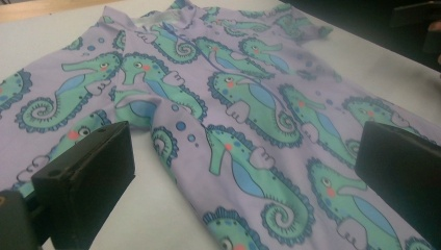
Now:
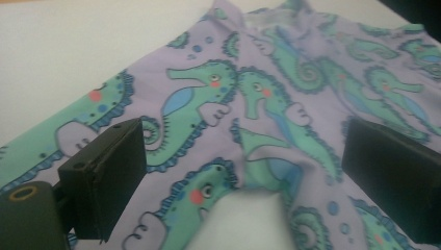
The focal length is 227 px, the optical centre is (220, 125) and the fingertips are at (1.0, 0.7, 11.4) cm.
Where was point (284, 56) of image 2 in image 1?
[165, 41]
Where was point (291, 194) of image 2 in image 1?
[151, 123]
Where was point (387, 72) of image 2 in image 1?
[257, 40]
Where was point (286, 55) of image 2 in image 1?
[167, 40]
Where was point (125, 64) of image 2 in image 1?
[23, 64]
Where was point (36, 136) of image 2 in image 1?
out of view
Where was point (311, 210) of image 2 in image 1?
[161, 128]
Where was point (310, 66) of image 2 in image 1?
[186, 44]
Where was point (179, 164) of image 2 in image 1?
[68, 123]
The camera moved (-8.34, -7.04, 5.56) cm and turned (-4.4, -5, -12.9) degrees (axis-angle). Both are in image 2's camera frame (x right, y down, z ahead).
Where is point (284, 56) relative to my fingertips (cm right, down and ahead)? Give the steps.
In image 1: (165, 41)
Lens distortion: small
Corrected for the turn = (165, 41) rotated by (4.4, 5, 12.9) degrees = (206, 14)
Shift in x = 206 − 284 = -78 px
Pixels from centre = 206 − 220 = -14 px
Depth = (focal length × move right − pixels from centre × move ahead) / shift = (227 × (-8.34) − (-14) × 5.56) / (-78) = (-1893.18 − (-77.84)) / (-78) = -1815.34 / (-78) = 23.3 cm
Right of the camera = (x − centre x) × depth / focal length = (284 − 220) × 23.3 / 227 = 6.6 cm
Down from the camera = (y − centre y) × depth / focal length = (56 − 125) × 23.3 / 227 = -7.1 cm
From the fingertips = (right, down, depth) − fingertips = (6.6, -7.1, 23.3) − (1.0, 0.7, 11.4) = (5.6, -7.8, 11.9) cm
If I closed now, would that point be between the fingertips? no
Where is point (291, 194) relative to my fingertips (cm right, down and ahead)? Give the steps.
In image 1: (151, 123)
Lens distortion: small
Corrected for the turn = (151, 123) rotated by (4.4, 5, 12.9) degrees = (176, 93)
Shift in x = 176 − 291 = -115 px
Pixels from centre = 176 − 220 = -44 px
Depth = (focal length × move right − pixels from centre × move ahead) / shift = (227 × (-8.34) − (-44) × 5.56) / (-115) = (-1893.18 − (-244.64)) / (-115) = -1648.54 / (-115) = 14.3 cm
Right of the camera = (x − centre x) × depth / focal length = (291 − 220) × 14.3 / 227 = 4.5 cm
Down from the camera = (y − centre y) × depth / focal length = (194 − 125) × 14.3 / 227 = 4.3 cm
From the fingertips = (right, down, depth) − fingertips = (4.5, 4.3, 14.3) − (1.0, 0.7, 11.4) = (3.5, 3.6, 2.9) cm
If I closed now, would that point be between the fingertips? no
